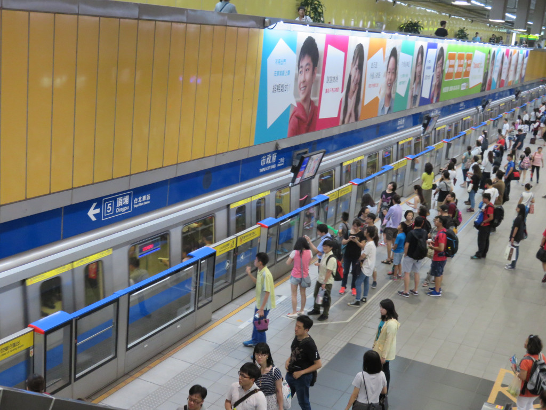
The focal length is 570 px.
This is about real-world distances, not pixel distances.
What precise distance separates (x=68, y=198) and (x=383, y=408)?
418 centimetres

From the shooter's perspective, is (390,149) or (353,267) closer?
(353,267)

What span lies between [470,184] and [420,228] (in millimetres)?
9394

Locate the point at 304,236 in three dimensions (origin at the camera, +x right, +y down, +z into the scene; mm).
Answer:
(468, 468, 8438)

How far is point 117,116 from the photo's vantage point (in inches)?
282

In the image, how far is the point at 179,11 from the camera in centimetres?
780

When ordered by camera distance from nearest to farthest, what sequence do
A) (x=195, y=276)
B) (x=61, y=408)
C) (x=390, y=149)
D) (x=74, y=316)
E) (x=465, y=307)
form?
(x=61, y=408) < (x=74, y=316) < (x=195, y=276) < (x=465, y=307) < (x=390, y=149)

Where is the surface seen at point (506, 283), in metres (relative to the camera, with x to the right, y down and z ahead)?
(4.39, 1.48, 10.73)

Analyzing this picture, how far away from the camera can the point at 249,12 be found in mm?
12336

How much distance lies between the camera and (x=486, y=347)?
8219 mm

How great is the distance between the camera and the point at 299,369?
550cm

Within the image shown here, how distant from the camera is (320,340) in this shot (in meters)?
8.04

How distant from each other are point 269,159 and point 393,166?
526 cm

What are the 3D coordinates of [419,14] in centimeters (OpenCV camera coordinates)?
(633, -824, 2470)

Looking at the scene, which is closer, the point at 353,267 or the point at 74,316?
the point at 74,316

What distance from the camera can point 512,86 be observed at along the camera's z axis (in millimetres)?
39000

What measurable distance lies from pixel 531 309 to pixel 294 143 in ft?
18.4

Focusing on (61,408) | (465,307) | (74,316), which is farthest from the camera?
(465,307)

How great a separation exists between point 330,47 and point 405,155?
7.77 meters

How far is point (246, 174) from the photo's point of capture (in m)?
10.7

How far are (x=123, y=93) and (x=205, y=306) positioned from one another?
3223 mm

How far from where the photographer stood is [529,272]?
37.6 feet

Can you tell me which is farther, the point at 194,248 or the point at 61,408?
the point at 194,248
